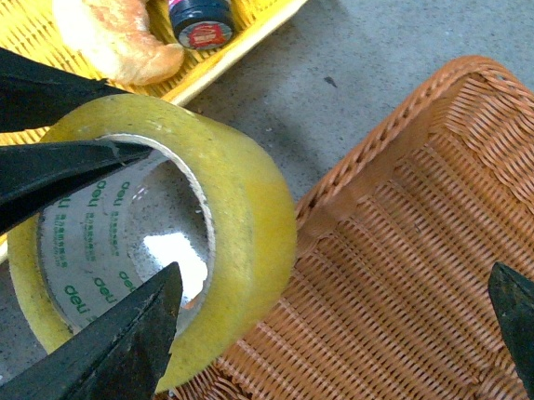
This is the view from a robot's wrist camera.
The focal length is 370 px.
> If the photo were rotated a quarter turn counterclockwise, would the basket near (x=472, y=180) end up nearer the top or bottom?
Top.
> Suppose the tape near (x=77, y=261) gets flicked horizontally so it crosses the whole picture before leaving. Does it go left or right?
Right.
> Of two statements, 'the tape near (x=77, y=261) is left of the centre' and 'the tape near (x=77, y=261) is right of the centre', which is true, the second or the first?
The first.
